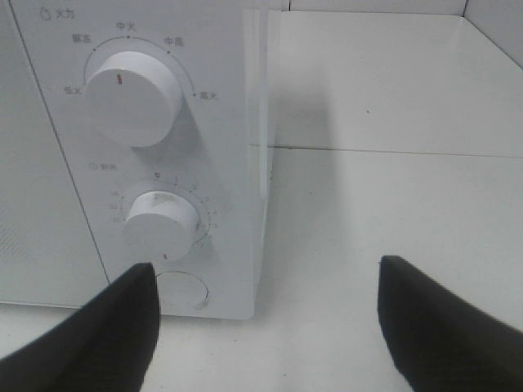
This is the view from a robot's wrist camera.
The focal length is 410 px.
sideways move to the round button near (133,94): 5 centimeters left
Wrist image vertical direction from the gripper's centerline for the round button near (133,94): up
